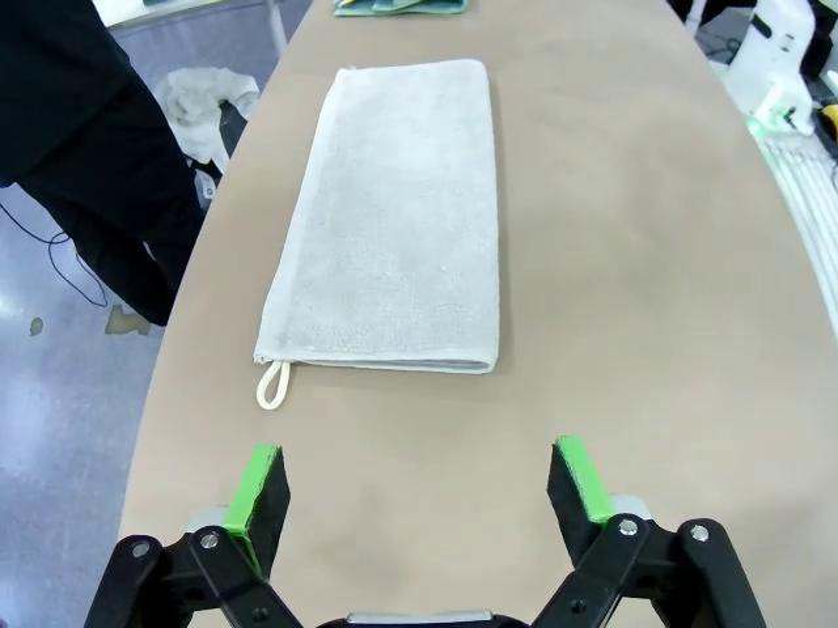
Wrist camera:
Is the breadth of the white towel at (393,223) smaller than 80 millimeters? Answer: no
Find the distance between the white towel at (393,223) and the camera. Answer: Looks like 393 millimeters.
